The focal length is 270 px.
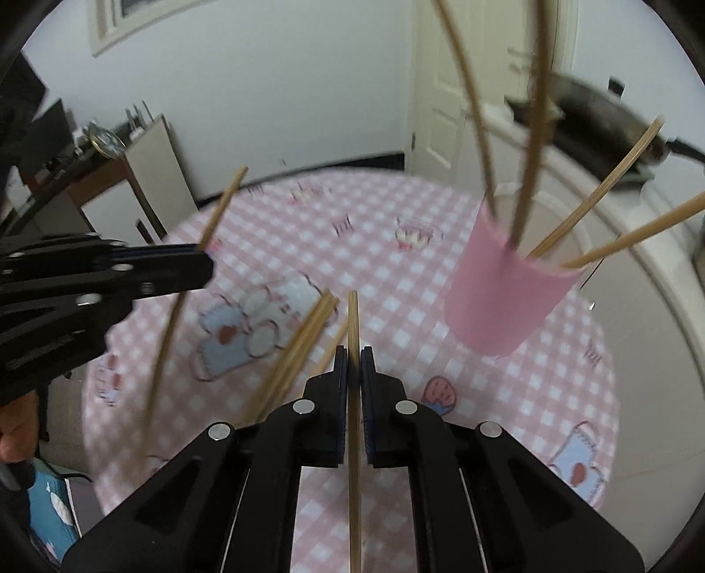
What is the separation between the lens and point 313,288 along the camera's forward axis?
24.3 cm

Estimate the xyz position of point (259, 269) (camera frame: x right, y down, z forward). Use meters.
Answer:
(-0.091, -0.018, 0.260)

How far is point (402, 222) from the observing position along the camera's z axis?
11.63 inches

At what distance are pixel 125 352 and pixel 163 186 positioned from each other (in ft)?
3.475

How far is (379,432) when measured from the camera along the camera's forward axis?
0.237 ft

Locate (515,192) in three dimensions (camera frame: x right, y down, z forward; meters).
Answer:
(0.116, -0.067, 0.158)

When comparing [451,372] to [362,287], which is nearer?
[451,372]

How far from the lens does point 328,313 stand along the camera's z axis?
0.225 meters

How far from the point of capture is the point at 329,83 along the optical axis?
1161 mm

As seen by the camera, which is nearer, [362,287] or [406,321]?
[406,321]

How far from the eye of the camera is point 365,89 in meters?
1.237

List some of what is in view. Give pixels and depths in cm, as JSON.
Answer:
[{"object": "pink holder", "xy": [506, 291], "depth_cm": 14.0}]

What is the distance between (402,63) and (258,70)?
31.07 inches

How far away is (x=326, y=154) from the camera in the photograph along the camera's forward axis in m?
1.518

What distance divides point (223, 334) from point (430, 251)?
0.697 feet

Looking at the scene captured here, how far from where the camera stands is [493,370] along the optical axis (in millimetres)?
189

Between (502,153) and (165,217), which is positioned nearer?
(502,153)

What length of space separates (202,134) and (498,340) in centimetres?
157.8
